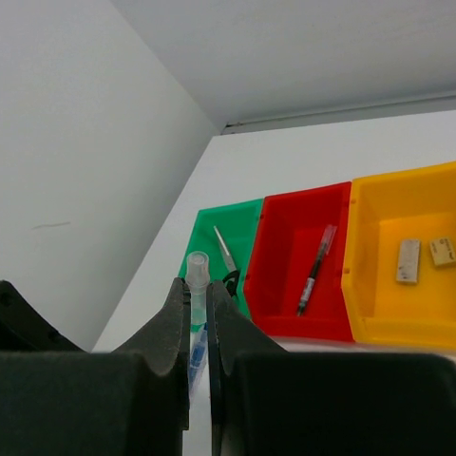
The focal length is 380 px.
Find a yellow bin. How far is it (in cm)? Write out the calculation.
Location: (429, 203)
Endpoints: (404, 171), (425, 346)
Apparent span = √((425 − 404)² + (346 − 171)²) = 176 px
Physical span ≈ 18.4 cm
Depth = focal length × physical span / apparent span = 380 × 18.4 / 176 = 39.7 cm
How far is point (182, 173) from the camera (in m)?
0.921
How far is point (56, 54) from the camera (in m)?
0.692
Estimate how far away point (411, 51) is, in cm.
54.2
